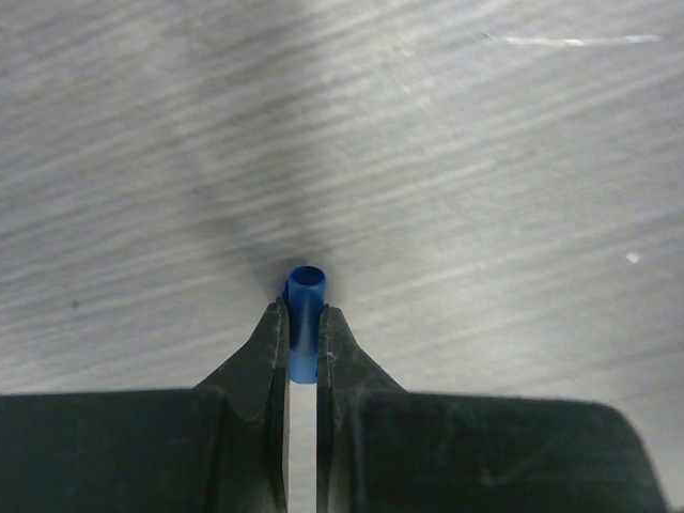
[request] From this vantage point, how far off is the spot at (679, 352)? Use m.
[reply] 0.193 meters
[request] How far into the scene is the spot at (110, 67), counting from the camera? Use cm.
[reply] 10.4 centimeters
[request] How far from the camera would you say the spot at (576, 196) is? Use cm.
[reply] 14.1 centimeters
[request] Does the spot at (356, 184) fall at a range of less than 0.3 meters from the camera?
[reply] yes
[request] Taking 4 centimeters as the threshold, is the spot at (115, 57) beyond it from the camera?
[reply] yes
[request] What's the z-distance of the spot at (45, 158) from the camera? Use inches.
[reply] 4.5 inches
